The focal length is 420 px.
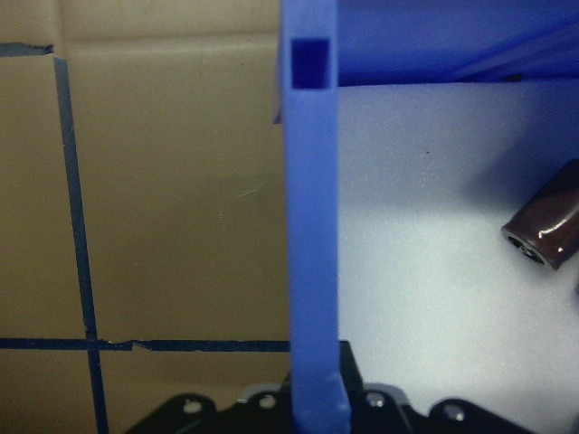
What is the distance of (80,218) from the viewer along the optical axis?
333 millimetres

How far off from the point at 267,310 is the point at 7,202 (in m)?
0.226

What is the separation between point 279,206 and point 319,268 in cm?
22.9

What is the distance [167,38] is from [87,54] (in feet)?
0.207

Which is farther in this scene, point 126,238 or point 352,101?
point 126,238

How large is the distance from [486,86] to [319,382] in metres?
0.221

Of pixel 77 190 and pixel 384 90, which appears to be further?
pixel 77 190

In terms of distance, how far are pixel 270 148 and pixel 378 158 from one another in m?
0.090

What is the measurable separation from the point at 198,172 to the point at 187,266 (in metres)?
0.076

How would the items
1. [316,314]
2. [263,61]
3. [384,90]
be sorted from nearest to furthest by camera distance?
[316,314], [384,90], [263,61]

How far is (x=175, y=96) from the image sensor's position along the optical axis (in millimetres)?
313

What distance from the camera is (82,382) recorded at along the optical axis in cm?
35.7

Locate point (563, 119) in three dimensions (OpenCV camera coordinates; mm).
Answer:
(164, -59, 253)

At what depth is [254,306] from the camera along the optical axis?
336mm

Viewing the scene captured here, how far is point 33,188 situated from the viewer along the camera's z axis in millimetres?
332

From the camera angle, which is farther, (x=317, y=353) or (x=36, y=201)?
(x=36, y=201)

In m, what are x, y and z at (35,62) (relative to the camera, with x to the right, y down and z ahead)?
(-0.195, -0.116, 0.316)

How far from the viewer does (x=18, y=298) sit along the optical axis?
34.8 cm

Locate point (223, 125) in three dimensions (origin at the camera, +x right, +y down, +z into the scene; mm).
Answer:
(-53, -69, 314)

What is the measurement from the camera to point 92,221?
33.3 centimetres

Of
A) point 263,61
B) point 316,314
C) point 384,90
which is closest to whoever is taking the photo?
point 316,314

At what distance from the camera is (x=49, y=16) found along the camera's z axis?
0.310 meters

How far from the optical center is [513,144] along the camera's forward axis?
25.7 centimetres
